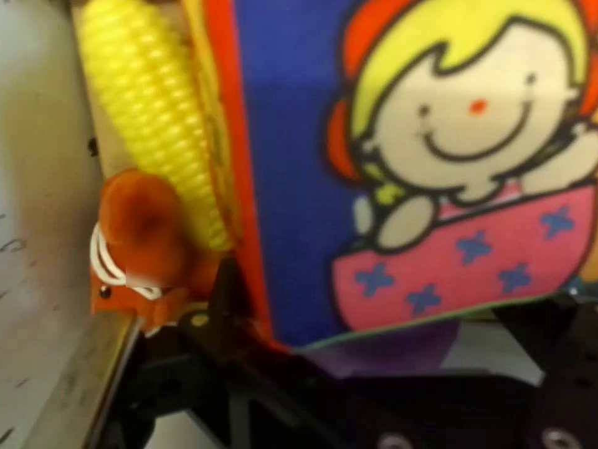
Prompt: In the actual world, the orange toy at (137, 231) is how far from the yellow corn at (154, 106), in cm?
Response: 3.8

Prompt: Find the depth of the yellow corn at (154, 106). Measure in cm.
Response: 13.6

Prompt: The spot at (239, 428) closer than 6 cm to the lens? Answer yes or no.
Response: No

